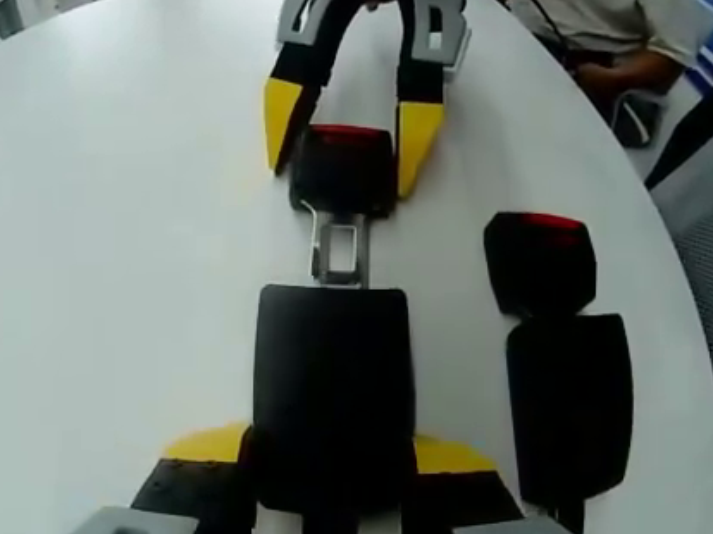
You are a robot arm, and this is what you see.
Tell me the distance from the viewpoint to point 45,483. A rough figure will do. 9 centimeters.
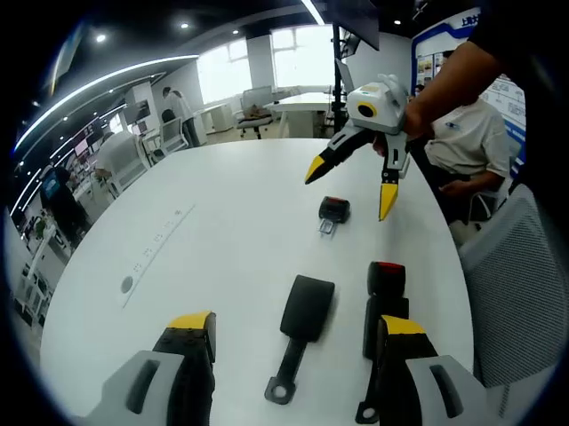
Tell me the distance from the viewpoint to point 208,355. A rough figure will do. 7 centimeters.
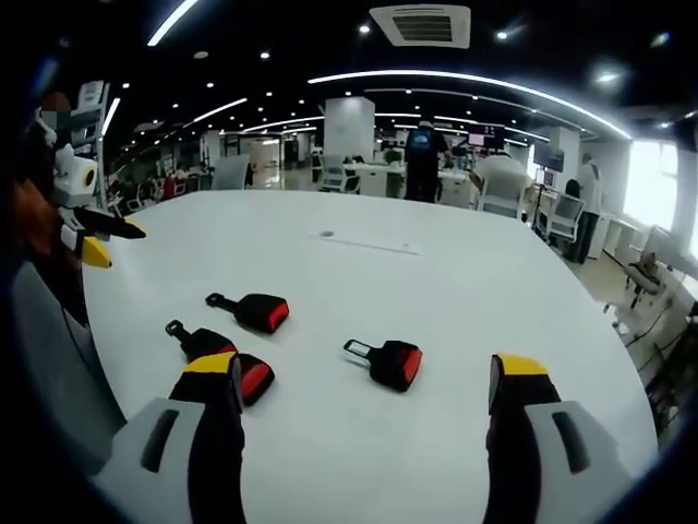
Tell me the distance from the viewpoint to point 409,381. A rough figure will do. 21 centimeters.
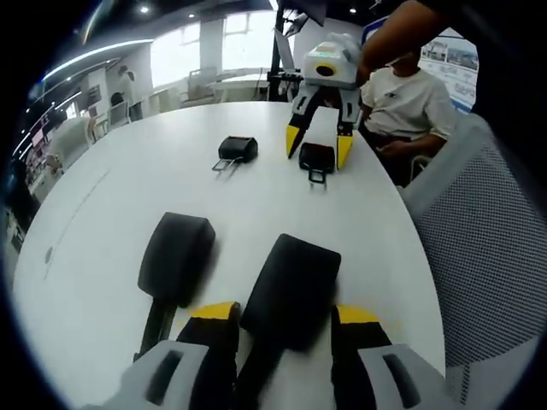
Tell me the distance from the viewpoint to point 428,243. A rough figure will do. 18 centimeters.
